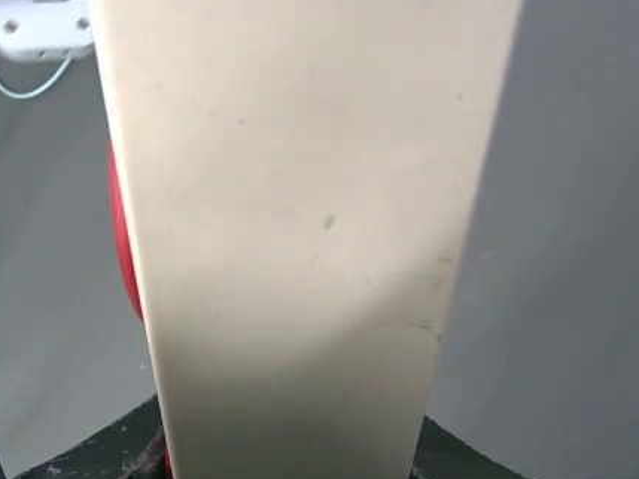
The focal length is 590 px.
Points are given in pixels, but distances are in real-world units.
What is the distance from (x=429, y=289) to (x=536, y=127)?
189 millimetres

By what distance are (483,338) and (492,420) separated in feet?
0.10

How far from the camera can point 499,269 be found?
230mm

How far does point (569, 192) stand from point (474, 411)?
0.09 meters

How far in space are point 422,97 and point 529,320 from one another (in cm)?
18.6

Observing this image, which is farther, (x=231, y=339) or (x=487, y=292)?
(x=487, y=292)

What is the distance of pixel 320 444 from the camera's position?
0.243 ft

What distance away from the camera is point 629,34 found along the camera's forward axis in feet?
0.72

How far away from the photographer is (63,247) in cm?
36.1

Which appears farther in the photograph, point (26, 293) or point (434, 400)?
point (26, 293)

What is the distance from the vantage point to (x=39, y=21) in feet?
1.03

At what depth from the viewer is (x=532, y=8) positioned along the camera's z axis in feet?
0.79

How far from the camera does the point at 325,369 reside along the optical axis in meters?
0.07

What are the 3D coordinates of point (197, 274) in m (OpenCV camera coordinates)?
(-0.013, 0.004, 0.062)

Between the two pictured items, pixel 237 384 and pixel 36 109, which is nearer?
pixel 237 384

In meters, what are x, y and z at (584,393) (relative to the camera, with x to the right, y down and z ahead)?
(0.095, 0.055, 0.208)

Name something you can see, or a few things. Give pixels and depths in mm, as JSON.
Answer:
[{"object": "strip", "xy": [295, 268], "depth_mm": 62}]

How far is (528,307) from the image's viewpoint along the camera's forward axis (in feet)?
0.73
